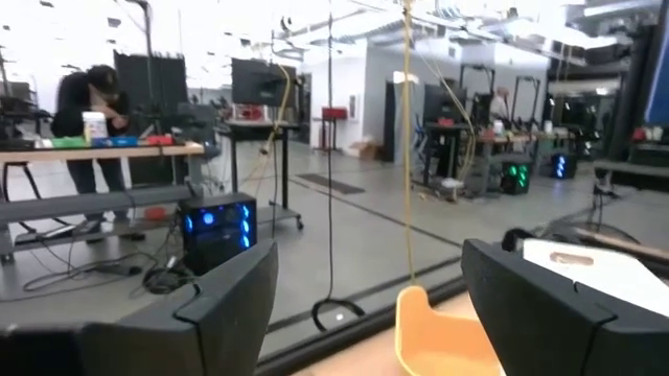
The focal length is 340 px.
So how far away from us is the yellow tray at pixel (439, 336) in this picture? Not visible? Then just say absent.
1.2 feet
